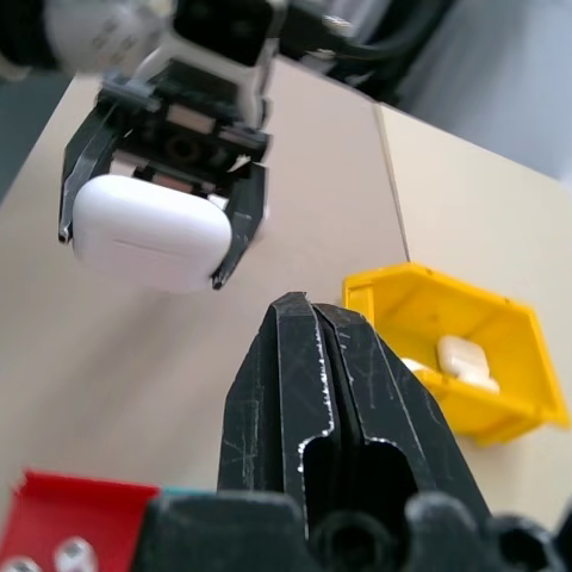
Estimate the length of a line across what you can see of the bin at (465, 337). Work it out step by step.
Actual size ≈ 16.3 cm
Endpoints: (402, 265), (540, 424)
Size in the image = √((540 − 402)² + (424 − 265)²) = 211 px
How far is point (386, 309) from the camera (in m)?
0.411
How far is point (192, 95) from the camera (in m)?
0.184
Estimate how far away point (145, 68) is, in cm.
19.3
